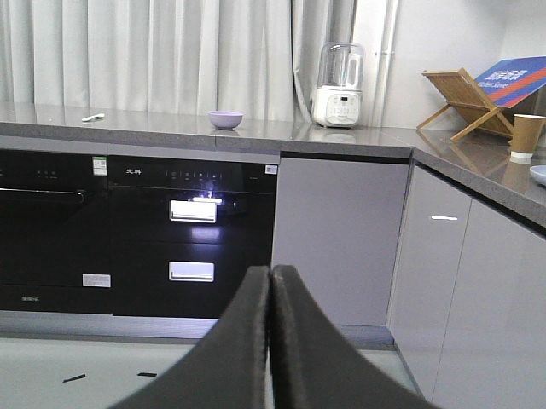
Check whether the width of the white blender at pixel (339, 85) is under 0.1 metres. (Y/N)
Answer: N.
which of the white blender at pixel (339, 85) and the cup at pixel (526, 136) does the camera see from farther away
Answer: My answer is the white blender.
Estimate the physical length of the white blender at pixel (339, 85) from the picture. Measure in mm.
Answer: 335 millimetres.
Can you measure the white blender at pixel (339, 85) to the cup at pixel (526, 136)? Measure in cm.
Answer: I'd say 75.7 centimetres.
